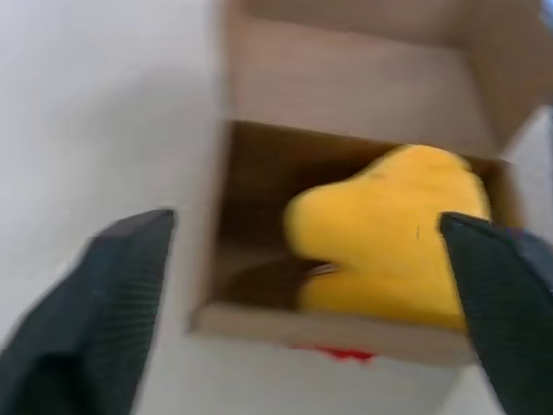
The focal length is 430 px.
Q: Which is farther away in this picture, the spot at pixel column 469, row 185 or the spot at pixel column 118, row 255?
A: spot at pixel column 469, row 185
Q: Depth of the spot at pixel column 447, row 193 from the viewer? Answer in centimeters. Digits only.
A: 18.3
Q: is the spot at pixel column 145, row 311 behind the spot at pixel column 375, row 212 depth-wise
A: No
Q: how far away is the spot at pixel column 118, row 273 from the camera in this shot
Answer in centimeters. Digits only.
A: 6.7
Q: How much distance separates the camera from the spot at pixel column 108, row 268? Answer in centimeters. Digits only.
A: 6.8
